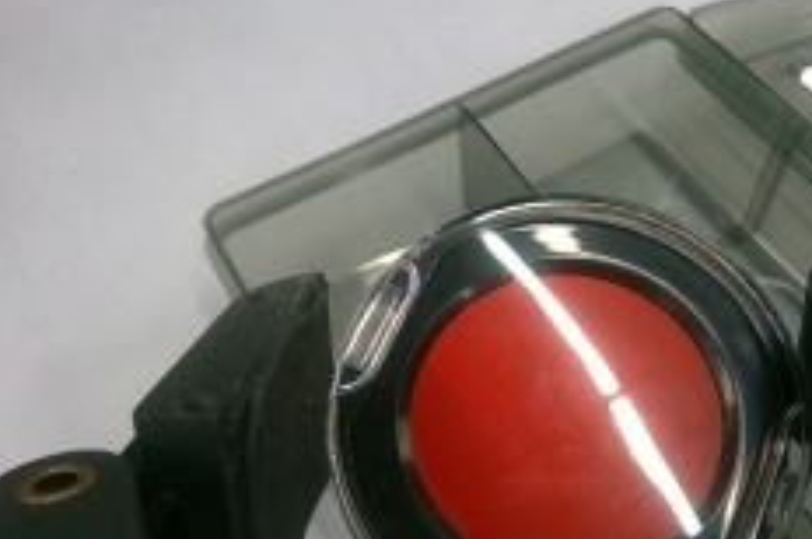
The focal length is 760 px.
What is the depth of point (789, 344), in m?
0.091
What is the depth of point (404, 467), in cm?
8.7
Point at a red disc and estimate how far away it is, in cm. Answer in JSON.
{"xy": [565, 418], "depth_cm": 8.6}
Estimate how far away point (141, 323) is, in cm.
19.7
